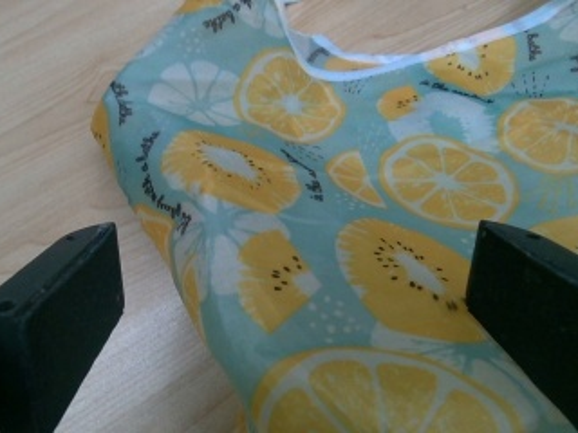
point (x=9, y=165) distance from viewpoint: 17.5cm
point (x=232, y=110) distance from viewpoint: 17.5cm
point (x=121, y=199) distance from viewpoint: 17.7cm
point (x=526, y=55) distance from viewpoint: 21.0cm
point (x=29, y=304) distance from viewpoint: 5.8cm
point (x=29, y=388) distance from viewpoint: 5.8cm
